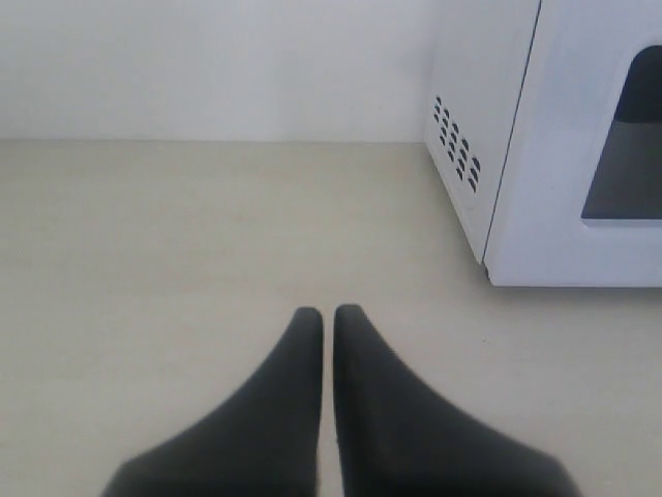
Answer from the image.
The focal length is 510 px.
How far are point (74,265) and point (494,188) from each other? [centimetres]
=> 34.9 cm
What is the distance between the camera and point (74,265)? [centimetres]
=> 43.4 cm
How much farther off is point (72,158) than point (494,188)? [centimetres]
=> 21.9 cm
